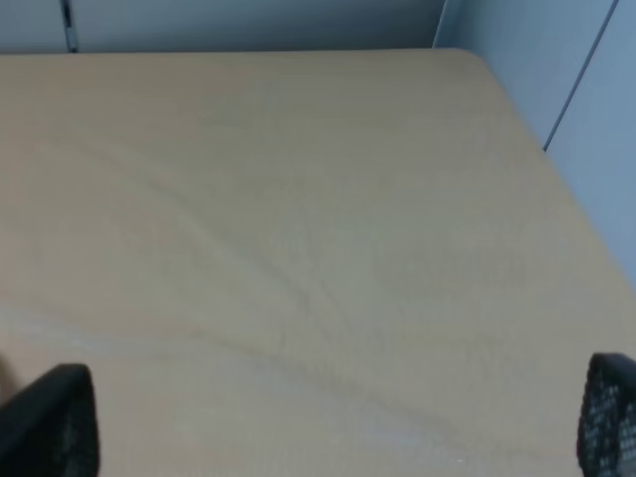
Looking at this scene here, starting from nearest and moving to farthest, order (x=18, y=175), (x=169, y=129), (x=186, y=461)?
(x=186, y=461) → (x=18, y=175) → (x=169, y=129)

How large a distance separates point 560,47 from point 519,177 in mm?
116

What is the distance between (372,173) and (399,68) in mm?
163

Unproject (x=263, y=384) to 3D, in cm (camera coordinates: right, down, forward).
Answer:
(-3.3, 8.9, 42.3)

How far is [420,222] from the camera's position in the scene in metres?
0.535

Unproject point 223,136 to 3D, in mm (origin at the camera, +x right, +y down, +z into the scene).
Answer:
(-79, -85, 577)

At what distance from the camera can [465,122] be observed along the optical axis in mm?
630

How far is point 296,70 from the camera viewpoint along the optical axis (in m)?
0.655

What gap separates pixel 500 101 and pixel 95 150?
373mm

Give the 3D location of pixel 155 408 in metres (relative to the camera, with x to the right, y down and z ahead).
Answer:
(-0.094, 0.099, 0.404)

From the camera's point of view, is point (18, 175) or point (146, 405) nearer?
point (146, 405)

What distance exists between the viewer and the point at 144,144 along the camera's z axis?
558 millimetres

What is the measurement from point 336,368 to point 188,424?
96 millimetres

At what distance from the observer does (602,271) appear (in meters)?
0.523

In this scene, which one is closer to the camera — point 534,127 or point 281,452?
point 281,452

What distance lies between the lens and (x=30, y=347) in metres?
0.421

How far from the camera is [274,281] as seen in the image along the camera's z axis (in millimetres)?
478

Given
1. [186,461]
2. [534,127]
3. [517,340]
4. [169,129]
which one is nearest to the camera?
[186,461]

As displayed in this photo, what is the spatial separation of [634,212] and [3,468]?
1.671 ft

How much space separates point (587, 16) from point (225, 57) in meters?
0.320

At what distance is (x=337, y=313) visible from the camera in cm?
46.6

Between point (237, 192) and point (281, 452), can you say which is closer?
point (281, 452)

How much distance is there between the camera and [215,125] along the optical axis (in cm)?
58.6
